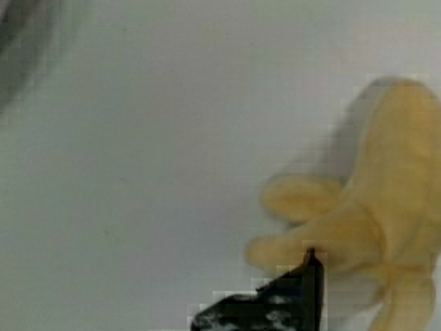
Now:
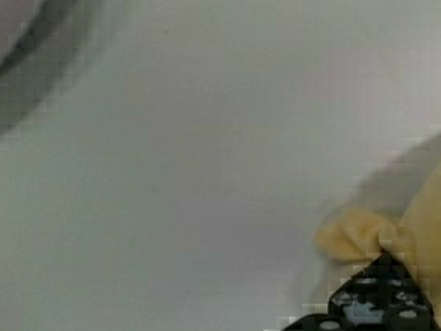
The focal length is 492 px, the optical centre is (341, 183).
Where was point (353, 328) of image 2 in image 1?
on the gripper
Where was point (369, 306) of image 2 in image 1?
on the gripper
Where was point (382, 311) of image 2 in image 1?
on the gripper
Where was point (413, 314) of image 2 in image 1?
on the gripper
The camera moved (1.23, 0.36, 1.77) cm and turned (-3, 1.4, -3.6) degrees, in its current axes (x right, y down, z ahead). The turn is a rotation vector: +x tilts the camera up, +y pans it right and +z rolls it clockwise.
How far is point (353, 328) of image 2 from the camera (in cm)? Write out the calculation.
Match in image 1: it moves with the camera, so can't triangulate
Depth ≈ 11.2 cm
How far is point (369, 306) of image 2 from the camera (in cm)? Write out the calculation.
Match in image 1: it moves with the camera, so can't triangulate
Depth ≈ 12.6 cm
